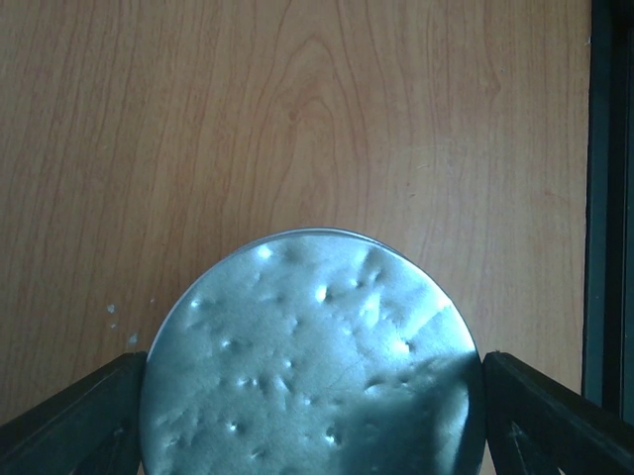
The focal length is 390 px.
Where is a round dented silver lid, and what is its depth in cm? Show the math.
Location: (313, 355)
Edge pixels: (150, 352), (476, 352)
Size in pixels = 476 - 150 = 326 px
Actual size ~ 7.6 cm
Depth = focal length * actual size / size in pixels = 390 * 7.6 / 326 = 9.1 cm
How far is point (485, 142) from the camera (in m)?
0.179
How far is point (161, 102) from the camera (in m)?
0.168
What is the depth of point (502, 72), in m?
0.183
